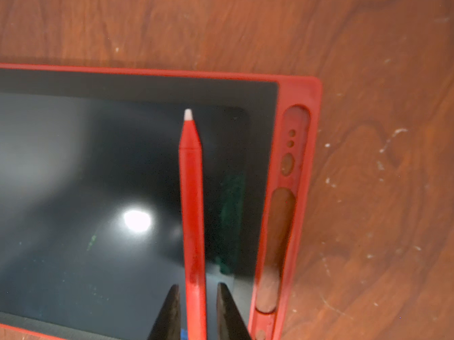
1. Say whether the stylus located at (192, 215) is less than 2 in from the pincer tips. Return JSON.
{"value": true}
